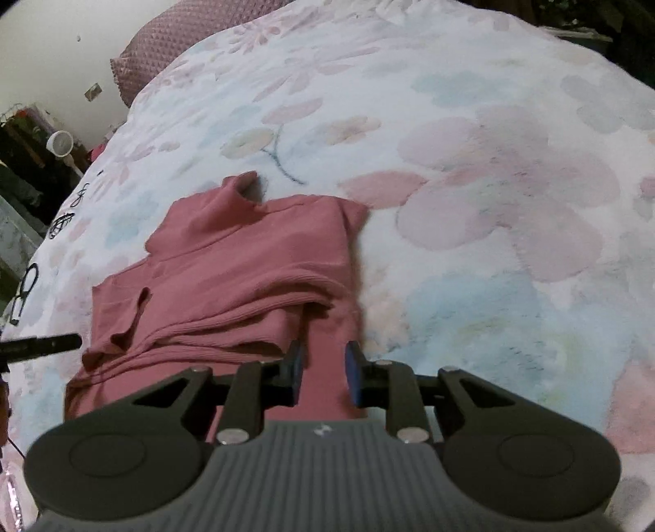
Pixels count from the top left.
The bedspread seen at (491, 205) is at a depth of 9 inches.
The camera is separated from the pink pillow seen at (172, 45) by 49 inches.
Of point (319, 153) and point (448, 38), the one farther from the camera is point (448, 38).
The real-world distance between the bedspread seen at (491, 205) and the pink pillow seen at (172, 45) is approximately 76 inches.
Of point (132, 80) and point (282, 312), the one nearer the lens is point (282, 312).
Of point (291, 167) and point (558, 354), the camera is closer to point (558, 354).
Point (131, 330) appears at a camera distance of 11 inches.
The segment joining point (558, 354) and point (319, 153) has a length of 13 inches.
